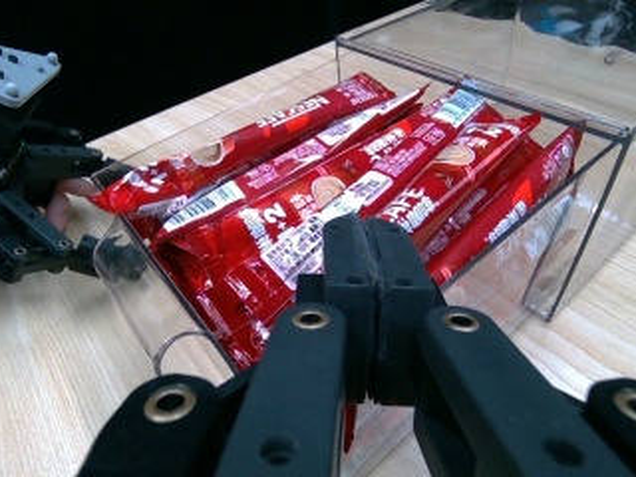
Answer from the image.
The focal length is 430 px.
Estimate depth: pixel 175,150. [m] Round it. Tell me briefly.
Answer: Looks like 0.20 metres.
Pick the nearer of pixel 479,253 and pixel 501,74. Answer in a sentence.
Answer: Pixel 479,253 is nearer.
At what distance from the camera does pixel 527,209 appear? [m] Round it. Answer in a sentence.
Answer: It's roughly 0.15 metres from the lens.
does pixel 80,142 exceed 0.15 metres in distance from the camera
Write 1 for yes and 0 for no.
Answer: 1
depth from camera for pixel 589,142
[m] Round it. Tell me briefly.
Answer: About 0.16 metres from the camera.
